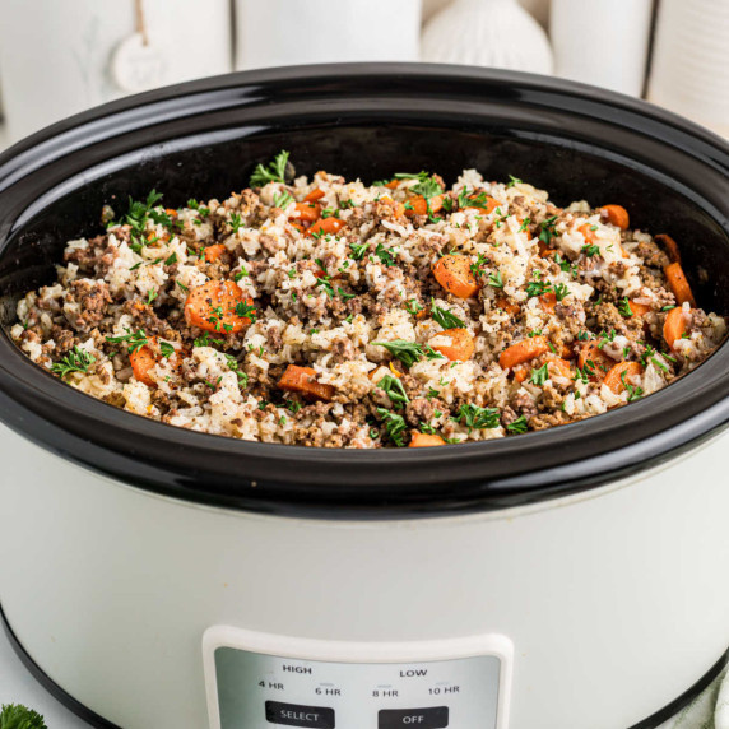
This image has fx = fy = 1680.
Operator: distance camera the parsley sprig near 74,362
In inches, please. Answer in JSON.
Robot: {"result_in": 26.2}
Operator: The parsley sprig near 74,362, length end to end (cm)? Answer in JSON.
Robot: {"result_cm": 1.8}
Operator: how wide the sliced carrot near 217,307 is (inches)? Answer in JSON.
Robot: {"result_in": 1.1}
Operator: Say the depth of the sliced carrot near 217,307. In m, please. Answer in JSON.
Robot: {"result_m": 0.687}
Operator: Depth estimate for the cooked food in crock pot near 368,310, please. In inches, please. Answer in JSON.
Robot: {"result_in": 27.0}
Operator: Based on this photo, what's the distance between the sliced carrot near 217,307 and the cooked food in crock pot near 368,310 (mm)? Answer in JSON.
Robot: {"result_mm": 62}
